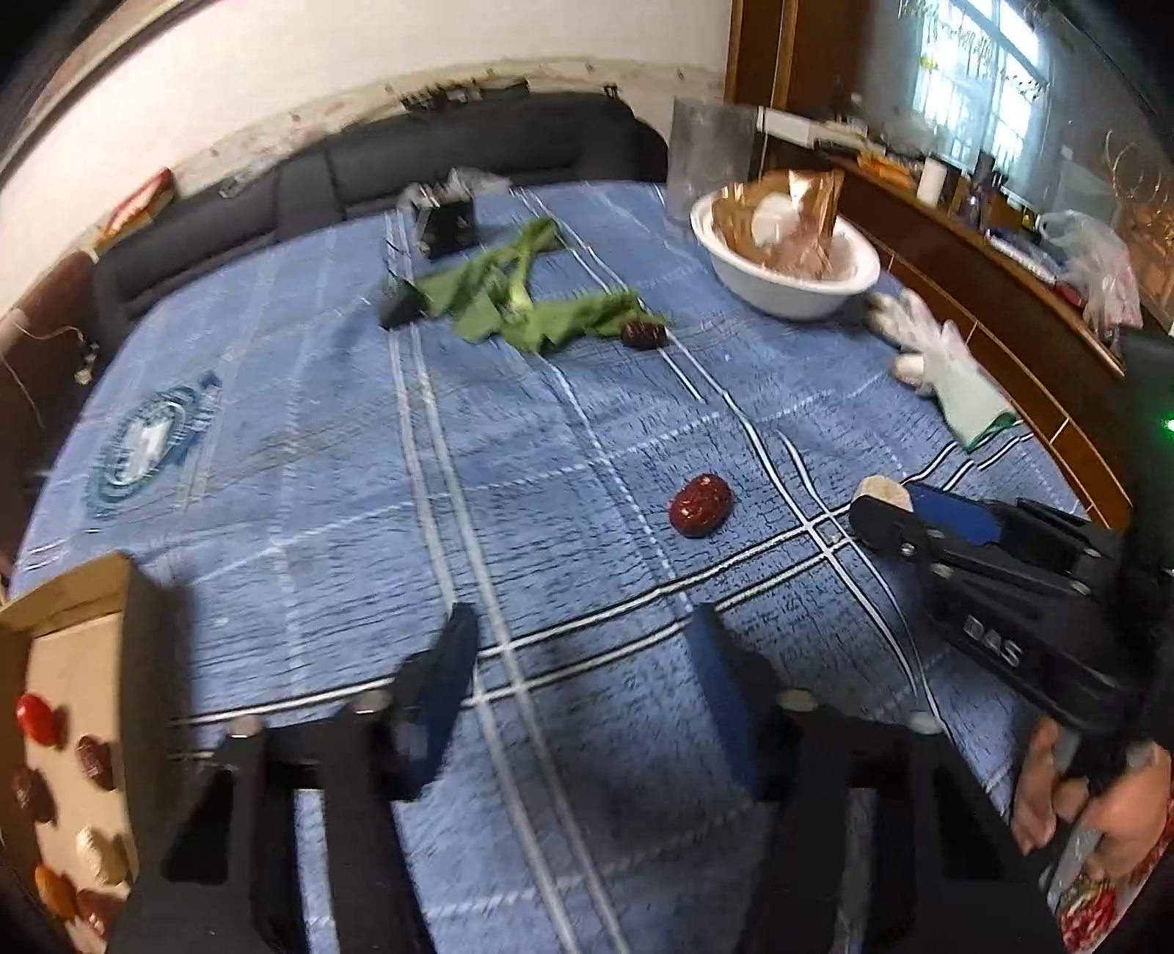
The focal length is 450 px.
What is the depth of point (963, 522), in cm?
14.6
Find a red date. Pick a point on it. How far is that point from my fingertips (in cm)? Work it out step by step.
Where the fingertips would meet: at (583, 611), depth ≈ 13.1 cm
Red date: at (703, 501), depth ≈ 17.6 cm
Ahead = object depth − fingertip depth = 17.6 − 13.1 = 4.5 cm
Right of the fingertips ≈ 4.7 cm
Down from the fingertips ≈ -3.2 cm
Distance = √(ahead² + right² + down²) = √(4.5² + 4.7² + (-3.2)²) = 7.3 cm
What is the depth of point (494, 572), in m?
0.170
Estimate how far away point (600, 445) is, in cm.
20.9
